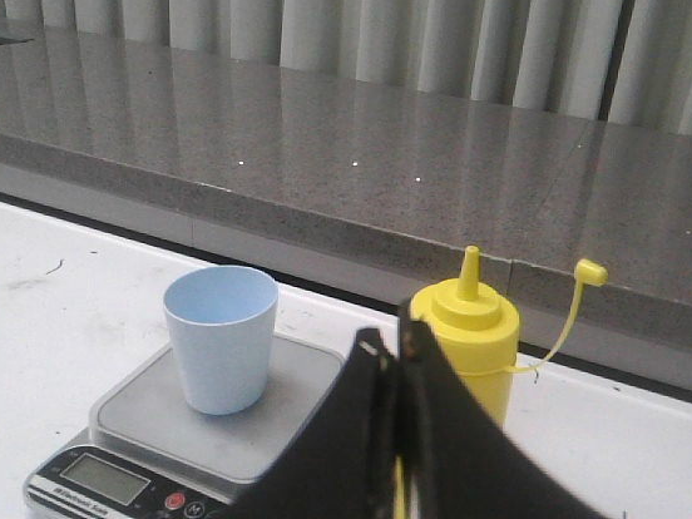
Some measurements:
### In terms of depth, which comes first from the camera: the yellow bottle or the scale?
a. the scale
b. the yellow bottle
b

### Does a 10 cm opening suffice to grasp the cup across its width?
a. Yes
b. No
a

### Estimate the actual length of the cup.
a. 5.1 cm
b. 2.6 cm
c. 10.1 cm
c

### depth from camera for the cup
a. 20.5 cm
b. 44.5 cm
b

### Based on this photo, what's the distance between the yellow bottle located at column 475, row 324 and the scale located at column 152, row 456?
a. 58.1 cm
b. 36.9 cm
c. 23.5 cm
c

